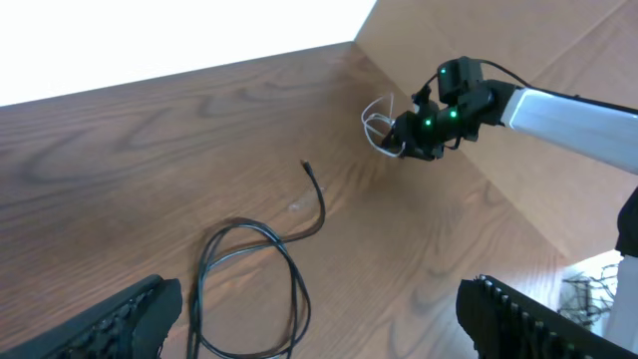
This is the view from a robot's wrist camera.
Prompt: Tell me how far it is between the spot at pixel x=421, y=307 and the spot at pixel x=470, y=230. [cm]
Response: About 24.9 centimeters, straight-line.

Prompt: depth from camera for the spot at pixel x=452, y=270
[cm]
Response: The camera is 59.2 centimeters from the spot at pixel x=452, y=270.

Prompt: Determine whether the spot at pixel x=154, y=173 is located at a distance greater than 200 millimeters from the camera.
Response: Yep.

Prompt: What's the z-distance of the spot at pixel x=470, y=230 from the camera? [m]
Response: 0.683 meters.

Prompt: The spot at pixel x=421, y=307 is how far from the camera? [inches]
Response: Somewhere near 20.2 inches.

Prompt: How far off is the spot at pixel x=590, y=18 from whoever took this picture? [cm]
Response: Roughly 60.1 centimeters from the viewpoint.

